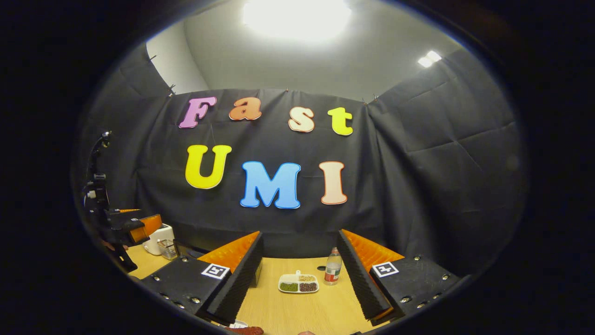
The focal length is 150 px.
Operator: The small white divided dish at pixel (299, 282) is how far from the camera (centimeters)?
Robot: 43
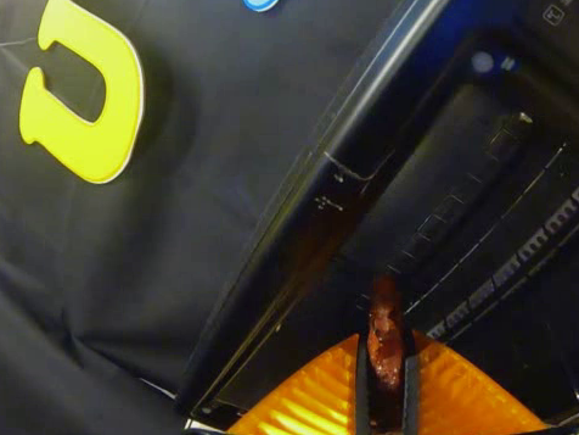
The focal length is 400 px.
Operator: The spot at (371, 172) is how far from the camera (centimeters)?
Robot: 9
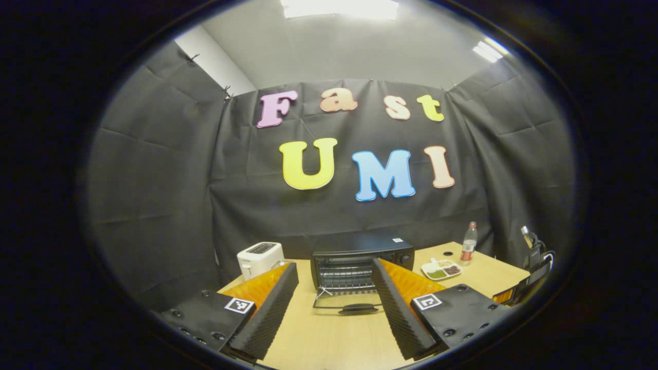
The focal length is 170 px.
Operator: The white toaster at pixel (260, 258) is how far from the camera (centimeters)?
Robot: 52
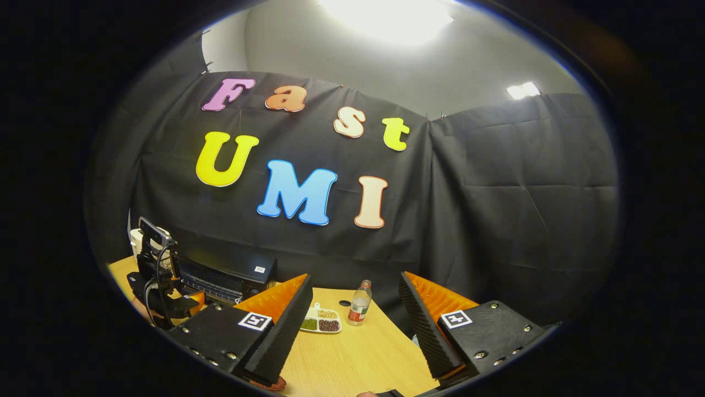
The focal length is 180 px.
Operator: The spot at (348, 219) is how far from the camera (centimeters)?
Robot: 80
